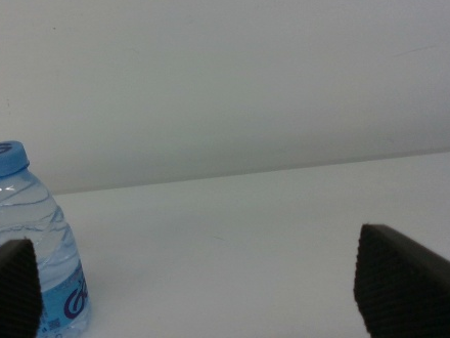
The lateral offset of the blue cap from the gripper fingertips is 131 mm to the left.
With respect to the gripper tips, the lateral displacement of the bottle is 118 mm to the left.
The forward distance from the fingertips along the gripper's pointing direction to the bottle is 188 mm.
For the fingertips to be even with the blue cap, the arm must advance 202 mm.
